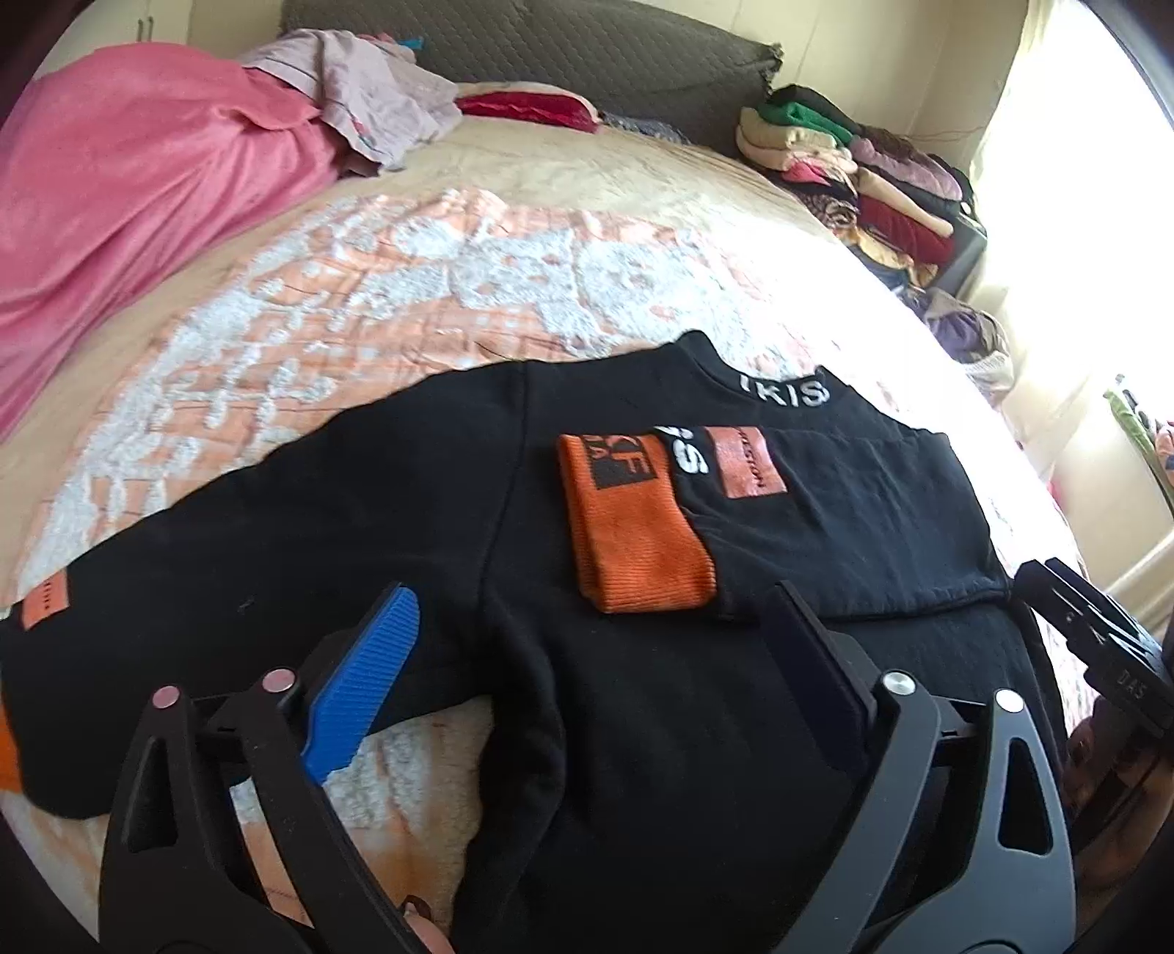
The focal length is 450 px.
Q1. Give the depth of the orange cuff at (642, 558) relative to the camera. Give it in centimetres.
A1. 18.0 cm from the camera.

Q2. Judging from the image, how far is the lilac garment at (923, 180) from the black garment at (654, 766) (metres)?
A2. About 2.060 m, straight-line.

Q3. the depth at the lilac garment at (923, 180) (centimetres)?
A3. 113.1 cm.

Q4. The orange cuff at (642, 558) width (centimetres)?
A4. Somewhere near 5.0 cm.

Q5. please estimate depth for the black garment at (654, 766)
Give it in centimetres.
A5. Close to 12.6 cm.

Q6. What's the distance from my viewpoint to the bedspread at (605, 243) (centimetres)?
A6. Depth: 43.6 cm.

